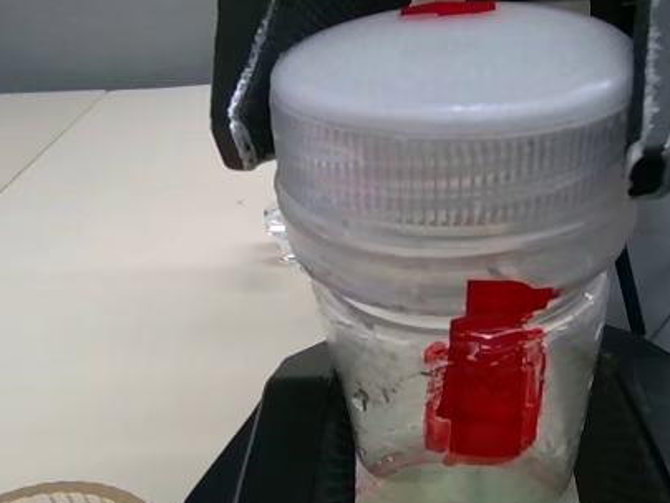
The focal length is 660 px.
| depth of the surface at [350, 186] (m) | 0.06 |
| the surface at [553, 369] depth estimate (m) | 0.06 |
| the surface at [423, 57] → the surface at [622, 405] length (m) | 0.04 |
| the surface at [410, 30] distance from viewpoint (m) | 0.07 |
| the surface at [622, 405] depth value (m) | 0.06 |
